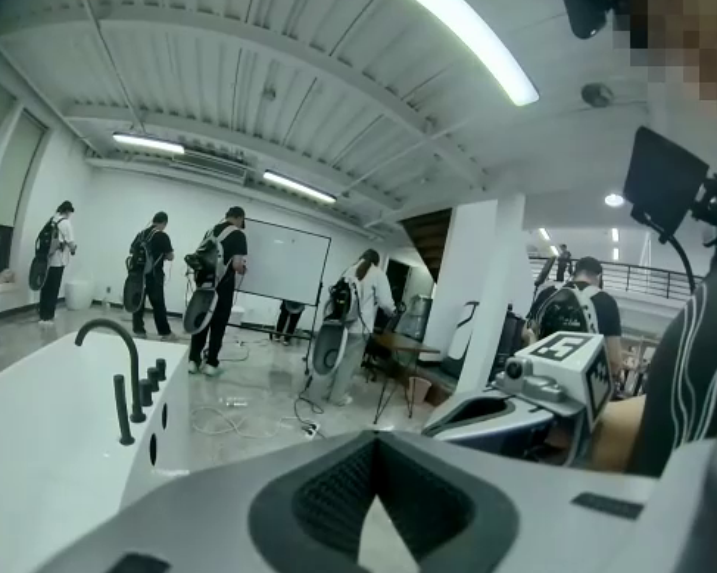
Based on this photo, what's the distance between the surface at (242, 380) and the surface at (371, 155)? Answer in m. Leave out the unit. 2.96
Give an estimate of the distance between the surface at (458, 304) and the surface at (289, 296). Answer in m. Leave out the unit. 2.19
farther from camera: the surface at (330, 426) or the surface at (458, 304)? surface at (458, 304)
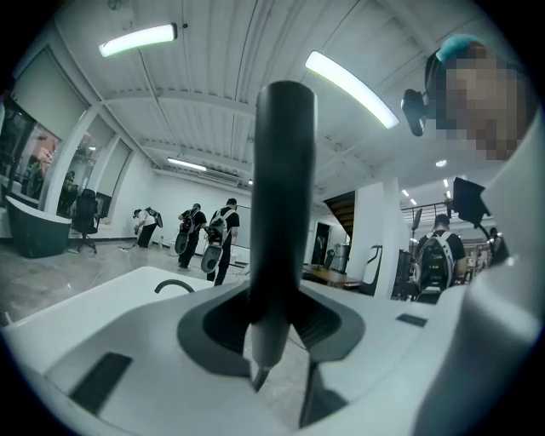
Based on this photo, what's the distance between the surface at (189, 128) and the surface at (359, 208)? Answer in m. Leave out the unit. 3.95
Give an estimate of the distance between the surface at (233, 126) and the surface at (326, 157). Answer in m. Leave out the unit. 1.79
farther from camera: the surface at (233, 126) or the surface at (359, 208)? surface at (359, 208)
